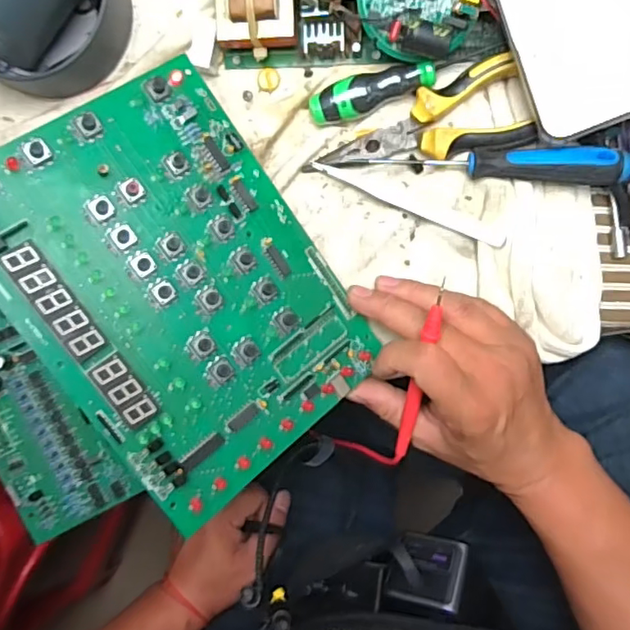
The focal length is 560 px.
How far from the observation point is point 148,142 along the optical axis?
305mm

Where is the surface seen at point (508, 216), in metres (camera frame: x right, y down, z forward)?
(0.119, -0.061, 0.343)

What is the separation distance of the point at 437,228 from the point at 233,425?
17.4 cm

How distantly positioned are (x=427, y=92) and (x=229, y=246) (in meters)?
0.150

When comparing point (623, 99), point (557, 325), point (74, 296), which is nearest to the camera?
point (74, 296)

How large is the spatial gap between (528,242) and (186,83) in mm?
225

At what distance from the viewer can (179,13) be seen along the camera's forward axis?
1.196 feet

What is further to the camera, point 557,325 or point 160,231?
point 557,325

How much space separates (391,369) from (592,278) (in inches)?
5.88

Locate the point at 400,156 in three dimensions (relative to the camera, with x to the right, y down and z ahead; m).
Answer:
(0.054, -0.101, 0.351)

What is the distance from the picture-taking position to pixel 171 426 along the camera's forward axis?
0.982 ft

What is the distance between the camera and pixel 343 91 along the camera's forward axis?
1.116ft

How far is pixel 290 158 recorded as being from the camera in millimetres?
363

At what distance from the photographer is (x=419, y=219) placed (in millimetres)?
355

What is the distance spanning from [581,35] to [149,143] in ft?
0.814

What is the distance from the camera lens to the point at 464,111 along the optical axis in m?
0.353

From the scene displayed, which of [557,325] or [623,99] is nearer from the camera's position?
[623,99]

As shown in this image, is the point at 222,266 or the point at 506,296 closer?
the point at 222,266

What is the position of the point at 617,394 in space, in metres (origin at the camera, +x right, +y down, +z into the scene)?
(0.207, 0.054, 0.384)

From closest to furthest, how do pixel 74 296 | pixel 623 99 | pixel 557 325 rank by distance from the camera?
pixel 74 296, pixel 623 99, pixel 557 325

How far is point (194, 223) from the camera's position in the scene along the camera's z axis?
312mm

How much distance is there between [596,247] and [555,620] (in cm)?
28.2

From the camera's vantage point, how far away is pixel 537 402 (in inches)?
13.27
